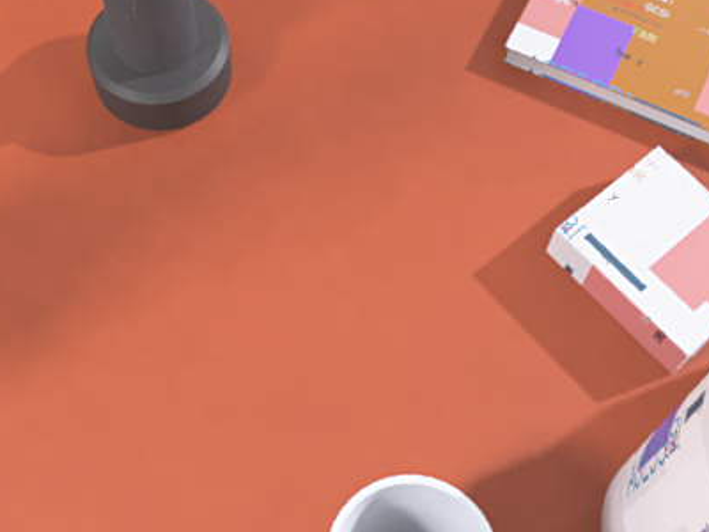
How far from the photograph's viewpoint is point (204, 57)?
1.998ft

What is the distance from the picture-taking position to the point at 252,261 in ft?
1.969

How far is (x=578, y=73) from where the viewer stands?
637 millimetres

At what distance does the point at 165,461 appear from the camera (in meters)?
0.556

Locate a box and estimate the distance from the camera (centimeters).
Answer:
(665, 258), 57.9 centimeters

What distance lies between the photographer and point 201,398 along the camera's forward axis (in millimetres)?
569

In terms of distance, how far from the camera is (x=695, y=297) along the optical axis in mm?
571

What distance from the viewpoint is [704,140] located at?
63.8 cm
